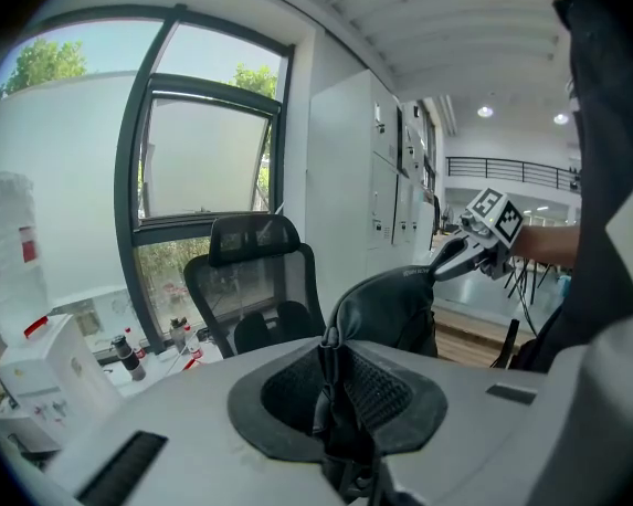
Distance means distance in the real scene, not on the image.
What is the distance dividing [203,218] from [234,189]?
364 mm

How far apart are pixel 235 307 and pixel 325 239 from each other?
548 mm

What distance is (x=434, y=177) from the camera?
4.969 m

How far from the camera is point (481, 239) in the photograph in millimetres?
211

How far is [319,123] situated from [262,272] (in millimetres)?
841

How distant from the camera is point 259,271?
2.069ft

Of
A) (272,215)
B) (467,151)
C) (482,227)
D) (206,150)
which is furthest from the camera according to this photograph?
(467,151)

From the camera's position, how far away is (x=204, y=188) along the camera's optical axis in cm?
100.2

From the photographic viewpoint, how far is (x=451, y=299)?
1.638 metres

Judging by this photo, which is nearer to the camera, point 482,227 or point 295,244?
point 482,227

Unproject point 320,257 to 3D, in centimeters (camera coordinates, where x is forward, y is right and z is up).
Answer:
(93.3, 2.5, -2.8)

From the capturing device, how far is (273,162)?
3.450ft

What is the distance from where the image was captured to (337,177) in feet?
2.527

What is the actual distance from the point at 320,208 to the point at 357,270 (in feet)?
1.251

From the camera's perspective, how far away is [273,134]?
1.010 m

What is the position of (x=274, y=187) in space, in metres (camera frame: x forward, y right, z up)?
(1.088, -0.288, 0.448)

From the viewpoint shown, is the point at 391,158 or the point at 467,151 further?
the point at 467,151
